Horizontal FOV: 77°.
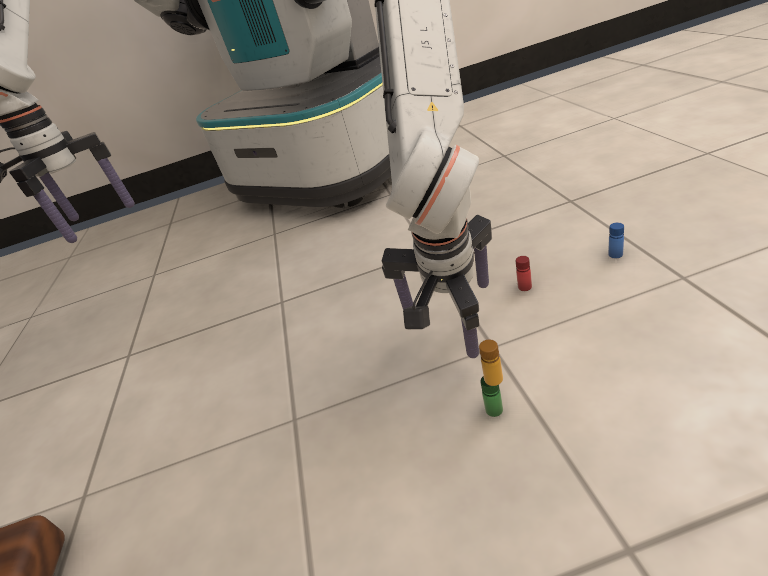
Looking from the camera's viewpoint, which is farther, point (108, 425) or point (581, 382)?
point (108, 425)

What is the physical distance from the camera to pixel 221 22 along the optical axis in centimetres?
108.4

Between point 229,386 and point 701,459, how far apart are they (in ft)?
2.07

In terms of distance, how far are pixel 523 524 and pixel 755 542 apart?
0.20 meters

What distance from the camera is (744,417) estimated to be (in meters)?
0.52

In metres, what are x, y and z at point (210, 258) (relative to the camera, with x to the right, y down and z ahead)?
(-0.413, -0.070, 1.145)

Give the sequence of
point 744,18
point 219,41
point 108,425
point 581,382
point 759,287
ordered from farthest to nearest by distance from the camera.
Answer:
point 744,18 > point 219,41 > point 108,425 > point 759,287 > point 581,382

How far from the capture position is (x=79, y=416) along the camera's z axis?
0.79 metres

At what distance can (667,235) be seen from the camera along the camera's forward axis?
2.599 ft

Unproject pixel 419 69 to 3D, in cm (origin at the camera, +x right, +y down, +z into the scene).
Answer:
(3.6, -21.9, 48.0)

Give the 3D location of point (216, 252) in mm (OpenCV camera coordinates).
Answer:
(-406, -86, 1163)

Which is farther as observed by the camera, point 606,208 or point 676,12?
point 676,12

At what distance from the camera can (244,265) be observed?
1.07 metres

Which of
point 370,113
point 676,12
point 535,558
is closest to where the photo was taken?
point 535,558

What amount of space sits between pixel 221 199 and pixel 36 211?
2.106 ft

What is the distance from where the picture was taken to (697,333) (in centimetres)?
61.9

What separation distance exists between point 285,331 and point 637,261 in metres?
0.59

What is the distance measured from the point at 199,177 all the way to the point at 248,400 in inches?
44.15

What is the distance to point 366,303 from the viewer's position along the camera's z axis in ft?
2.78

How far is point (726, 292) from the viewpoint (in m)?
0.66

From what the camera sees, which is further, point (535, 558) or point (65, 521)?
point (65, 521)

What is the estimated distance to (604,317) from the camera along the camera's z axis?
68.1 cm

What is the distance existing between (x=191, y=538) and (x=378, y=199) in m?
0.82
